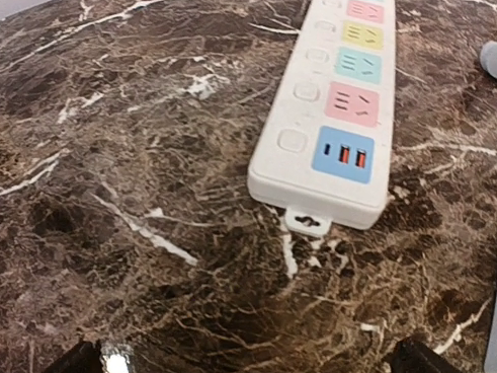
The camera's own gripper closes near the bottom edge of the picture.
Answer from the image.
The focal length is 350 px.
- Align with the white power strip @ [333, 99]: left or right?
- right
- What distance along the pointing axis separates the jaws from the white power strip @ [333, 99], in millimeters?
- 156 mm
